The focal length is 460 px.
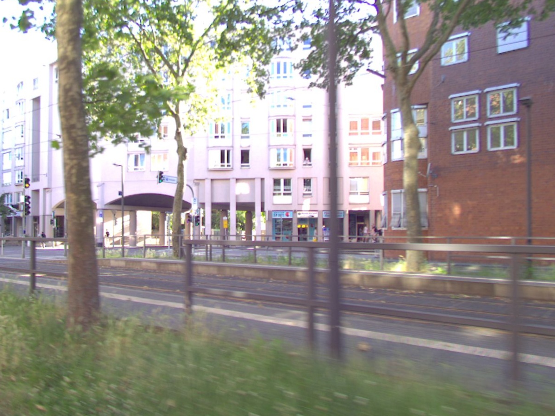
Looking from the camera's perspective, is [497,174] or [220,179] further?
[220,179]

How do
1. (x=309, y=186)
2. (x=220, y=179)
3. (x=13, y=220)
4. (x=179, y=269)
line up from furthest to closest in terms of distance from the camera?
1. (x=13, y=220)
2. (x=309, y=186)
3. (x=220, y=179)
4. (x=179, y=269)

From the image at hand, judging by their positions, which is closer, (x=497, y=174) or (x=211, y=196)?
(x=497, y=174)

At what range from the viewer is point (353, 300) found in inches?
396

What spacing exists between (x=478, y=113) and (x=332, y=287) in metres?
18.9

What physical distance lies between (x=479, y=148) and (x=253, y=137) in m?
19.4

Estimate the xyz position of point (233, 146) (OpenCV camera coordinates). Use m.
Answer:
(-4.23, -5.72, 44.11)

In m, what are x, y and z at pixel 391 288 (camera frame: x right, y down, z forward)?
(2.77, 1.97, 12.04)

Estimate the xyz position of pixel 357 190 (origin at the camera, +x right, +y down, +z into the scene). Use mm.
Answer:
(7135, -1563, 44152)

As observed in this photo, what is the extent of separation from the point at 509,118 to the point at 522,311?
1995 centimetres

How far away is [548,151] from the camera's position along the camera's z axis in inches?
1008

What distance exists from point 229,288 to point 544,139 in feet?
68.1

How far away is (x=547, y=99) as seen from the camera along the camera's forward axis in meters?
25.7

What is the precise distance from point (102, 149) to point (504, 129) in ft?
112

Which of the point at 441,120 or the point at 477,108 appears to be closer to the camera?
the point at 441,120

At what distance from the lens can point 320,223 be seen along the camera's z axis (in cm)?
4379

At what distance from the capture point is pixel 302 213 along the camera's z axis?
4388cm

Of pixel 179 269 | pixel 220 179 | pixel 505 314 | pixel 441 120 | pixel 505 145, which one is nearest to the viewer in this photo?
pixel 505 314

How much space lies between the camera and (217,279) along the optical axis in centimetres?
1431

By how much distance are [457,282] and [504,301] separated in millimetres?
1164

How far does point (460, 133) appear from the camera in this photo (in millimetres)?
32797

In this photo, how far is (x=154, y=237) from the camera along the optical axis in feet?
211

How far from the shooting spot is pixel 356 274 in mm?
12835
